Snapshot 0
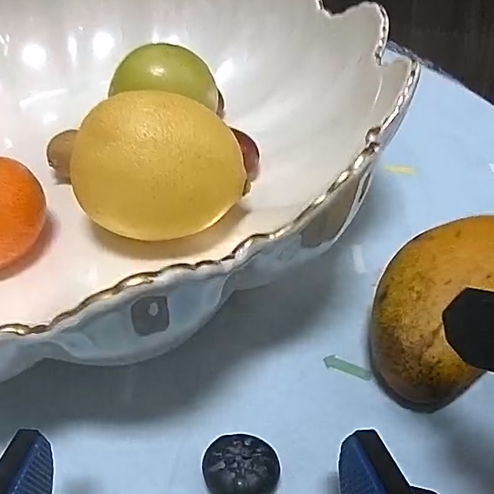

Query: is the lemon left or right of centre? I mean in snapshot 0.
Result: left
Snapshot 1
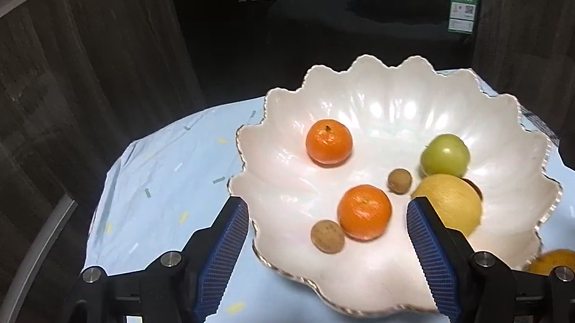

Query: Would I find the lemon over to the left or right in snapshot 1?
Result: right
